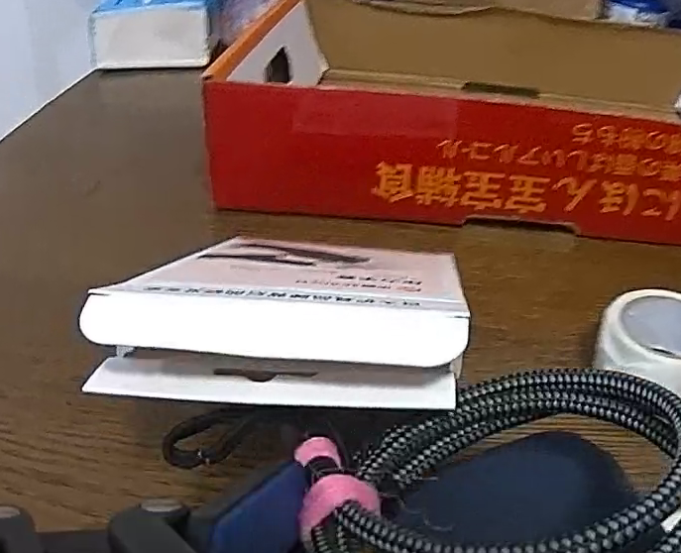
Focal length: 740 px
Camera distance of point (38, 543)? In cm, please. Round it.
9 cm
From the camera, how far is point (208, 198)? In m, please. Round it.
0.40 m
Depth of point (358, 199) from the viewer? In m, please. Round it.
0.37 m
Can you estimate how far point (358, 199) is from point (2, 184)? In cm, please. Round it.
22 cm
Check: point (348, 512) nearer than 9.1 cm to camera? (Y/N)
N
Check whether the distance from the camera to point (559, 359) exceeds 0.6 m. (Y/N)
N
